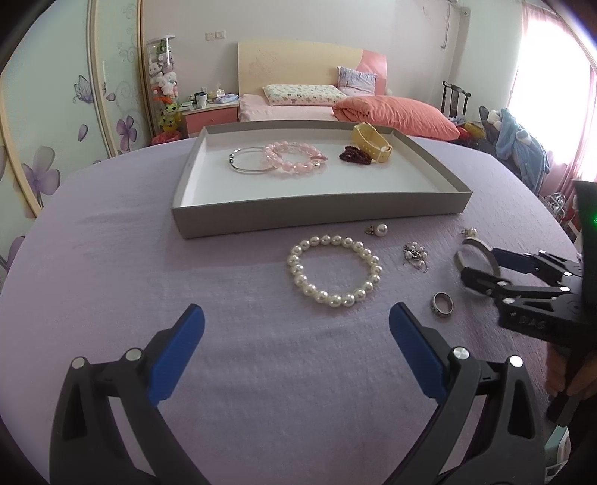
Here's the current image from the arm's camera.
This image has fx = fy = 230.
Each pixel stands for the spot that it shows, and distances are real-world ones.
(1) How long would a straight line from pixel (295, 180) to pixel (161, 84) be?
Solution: 77.1 in
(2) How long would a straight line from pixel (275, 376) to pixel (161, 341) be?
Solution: 2.8 in
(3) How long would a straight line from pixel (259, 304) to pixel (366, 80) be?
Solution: 92.8 in
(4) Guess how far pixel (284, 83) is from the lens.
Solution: 67.4 in
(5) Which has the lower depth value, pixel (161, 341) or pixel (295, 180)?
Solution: pixel (161, 341)
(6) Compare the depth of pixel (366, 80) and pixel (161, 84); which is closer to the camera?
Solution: pixel (161, 84)
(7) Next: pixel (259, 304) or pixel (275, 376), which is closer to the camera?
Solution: pixel (275, 376)
